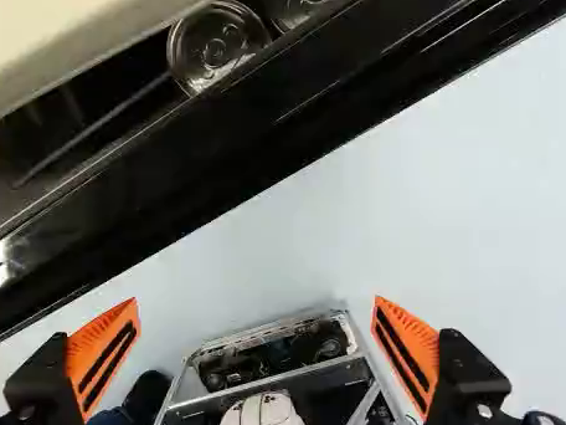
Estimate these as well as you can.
[request] the depth at the point at (292, 327) in cm? Number only.
[reply] 91.6
[request] Tell me the distance between the camera and the point at (30, 337). Use cm. Number only.
[reply] 94.5
[request] Measure how far the point at (447, 200) and the point at (292, 327) are from each other. Use cm. Number only.
[reply] 59.5
[request] Let me know the depth of the point at (336, 251). Use cm. Number only.
[reply] 93.2
[request] How far does the point at (392, 148) lie from the point of view of this shot in cm? Number only.
[reply] 88.9
